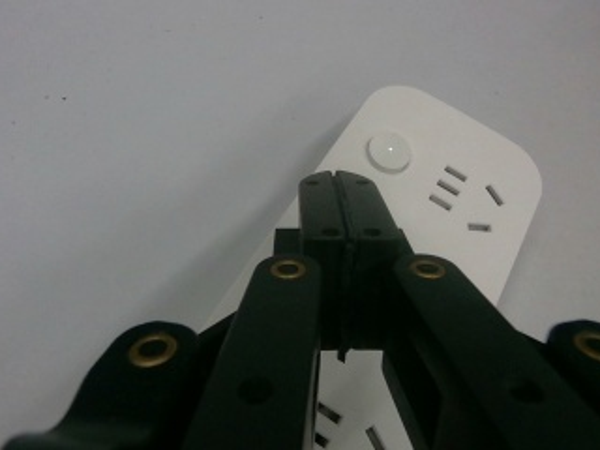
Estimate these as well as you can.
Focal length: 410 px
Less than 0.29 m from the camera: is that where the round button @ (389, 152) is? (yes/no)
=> yes
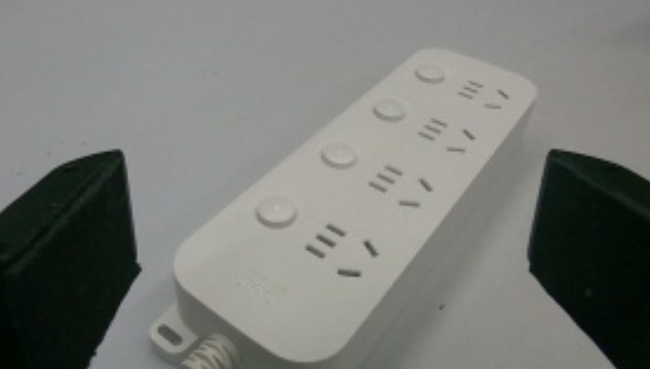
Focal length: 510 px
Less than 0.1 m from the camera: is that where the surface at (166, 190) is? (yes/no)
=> no
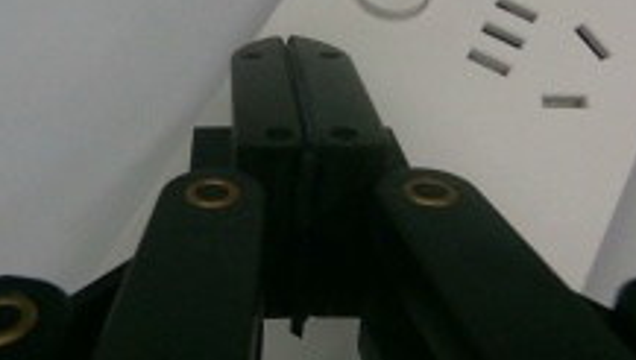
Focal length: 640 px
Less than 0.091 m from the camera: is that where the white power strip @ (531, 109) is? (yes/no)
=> no
